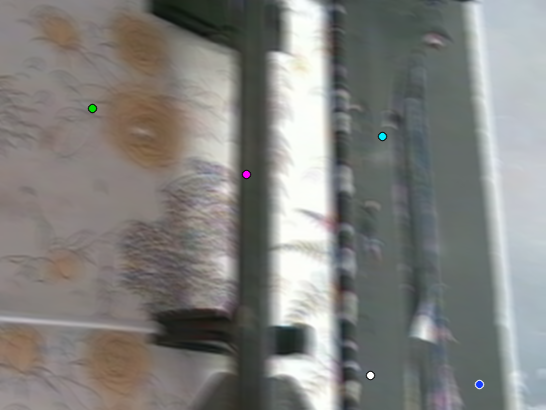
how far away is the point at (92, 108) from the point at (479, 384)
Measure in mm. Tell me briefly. Best guess: 252 mm.
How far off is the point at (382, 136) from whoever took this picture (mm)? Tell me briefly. 437 mm from the camera.
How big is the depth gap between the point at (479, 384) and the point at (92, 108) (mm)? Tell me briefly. The gap is 86 mm.
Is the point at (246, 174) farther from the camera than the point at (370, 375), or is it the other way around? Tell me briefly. It's the point at (370, 375).
